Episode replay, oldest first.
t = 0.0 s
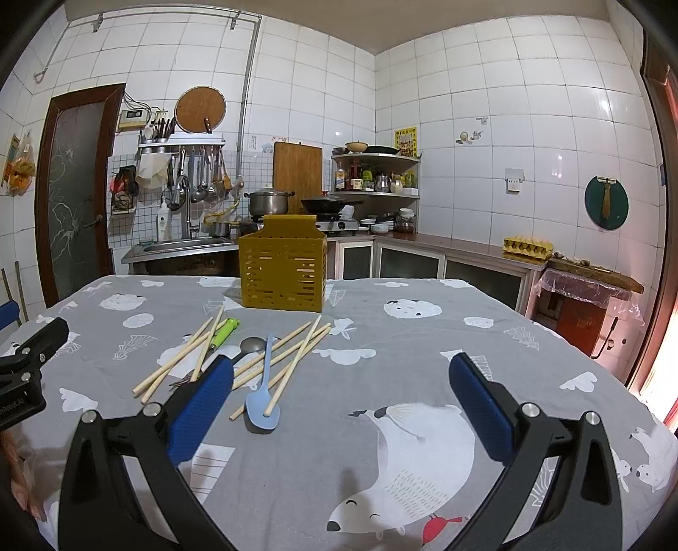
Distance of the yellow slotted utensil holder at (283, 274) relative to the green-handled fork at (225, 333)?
150 mm

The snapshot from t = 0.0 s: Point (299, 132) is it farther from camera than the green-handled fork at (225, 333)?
Yes

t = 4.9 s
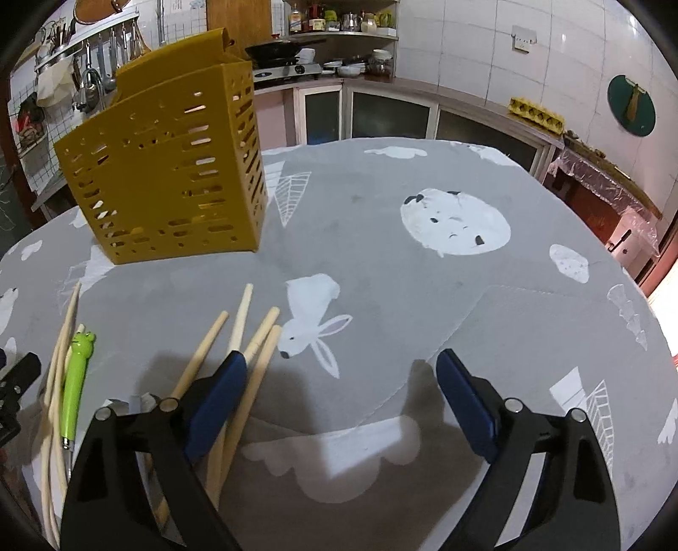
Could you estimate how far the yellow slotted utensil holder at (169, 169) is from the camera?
126 mm

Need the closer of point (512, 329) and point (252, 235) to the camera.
Point (512, 329)

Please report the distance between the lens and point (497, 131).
793 mm

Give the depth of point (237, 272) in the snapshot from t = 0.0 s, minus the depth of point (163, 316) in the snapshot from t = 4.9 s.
1161 mm

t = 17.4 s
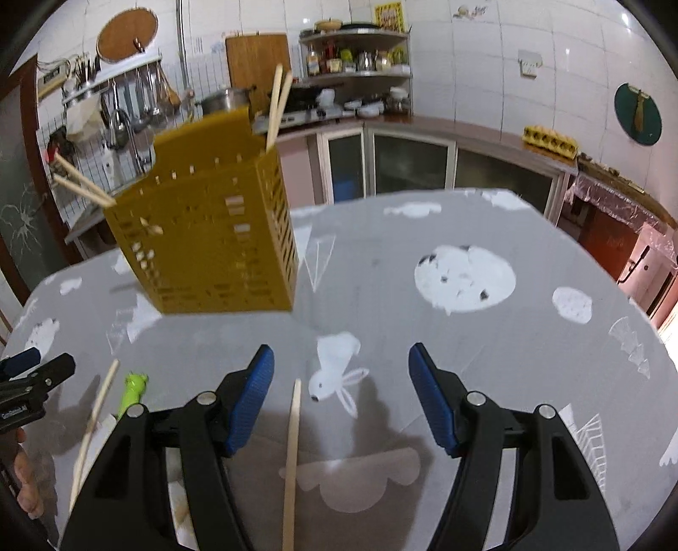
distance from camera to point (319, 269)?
259 mm

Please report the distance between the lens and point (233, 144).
198 mm

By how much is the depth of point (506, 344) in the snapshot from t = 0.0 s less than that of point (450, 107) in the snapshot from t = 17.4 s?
998 mm

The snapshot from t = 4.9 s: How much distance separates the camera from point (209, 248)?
177 mm

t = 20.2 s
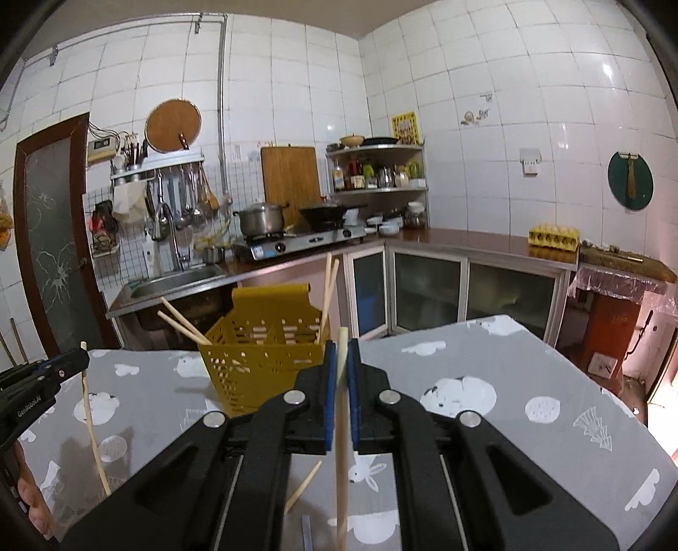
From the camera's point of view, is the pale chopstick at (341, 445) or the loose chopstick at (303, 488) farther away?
The loose chopstick

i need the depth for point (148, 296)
863 mm

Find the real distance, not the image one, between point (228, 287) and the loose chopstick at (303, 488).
1085 mm

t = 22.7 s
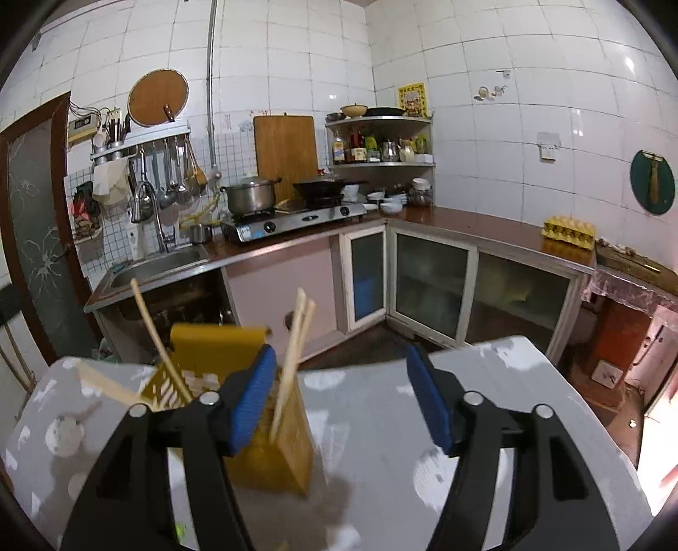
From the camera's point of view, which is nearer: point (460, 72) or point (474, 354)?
Point (474, 354)

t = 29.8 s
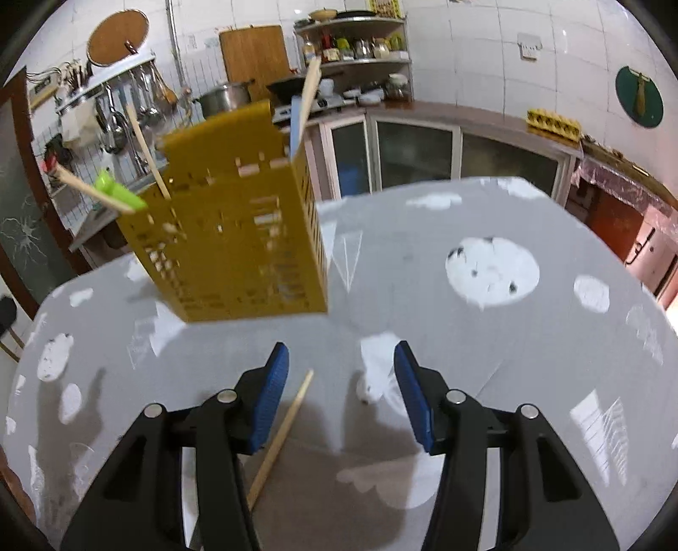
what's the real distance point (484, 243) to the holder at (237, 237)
248 mm

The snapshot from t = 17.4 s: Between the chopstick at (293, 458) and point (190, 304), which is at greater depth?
Point (190, 304)

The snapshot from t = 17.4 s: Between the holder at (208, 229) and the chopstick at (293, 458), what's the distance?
164 mm

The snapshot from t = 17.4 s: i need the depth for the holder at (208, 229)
170 mm

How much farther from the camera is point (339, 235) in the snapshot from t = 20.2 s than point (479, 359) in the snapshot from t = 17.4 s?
1291 mm

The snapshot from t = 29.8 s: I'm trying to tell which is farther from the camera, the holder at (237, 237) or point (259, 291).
Point (259, 291)

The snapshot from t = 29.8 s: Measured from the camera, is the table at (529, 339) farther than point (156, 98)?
No

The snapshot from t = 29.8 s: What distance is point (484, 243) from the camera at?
257 mm

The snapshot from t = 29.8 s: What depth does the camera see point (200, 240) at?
167 mm

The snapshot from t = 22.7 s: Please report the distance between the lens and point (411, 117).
1466 mm

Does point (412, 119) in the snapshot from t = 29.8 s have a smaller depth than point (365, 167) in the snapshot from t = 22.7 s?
Yes

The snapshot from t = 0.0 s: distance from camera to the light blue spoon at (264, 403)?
222 mm

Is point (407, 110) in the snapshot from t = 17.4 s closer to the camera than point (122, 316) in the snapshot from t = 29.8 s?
No

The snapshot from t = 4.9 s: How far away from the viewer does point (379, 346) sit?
134 mm

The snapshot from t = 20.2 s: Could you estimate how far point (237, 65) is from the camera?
1278 mm

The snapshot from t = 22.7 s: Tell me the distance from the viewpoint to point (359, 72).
1646 mm

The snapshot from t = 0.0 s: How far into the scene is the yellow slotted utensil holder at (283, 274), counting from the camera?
450 mm

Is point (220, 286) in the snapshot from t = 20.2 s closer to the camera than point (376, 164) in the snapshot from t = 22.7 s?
Yes

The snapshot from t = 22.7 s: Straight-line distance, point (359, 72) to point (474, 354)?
2213 mm

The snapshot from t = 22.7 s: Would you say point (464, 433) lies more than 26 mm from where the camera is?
Yes

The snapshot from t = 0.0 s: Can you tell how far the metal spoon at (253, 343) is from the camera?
333 mm

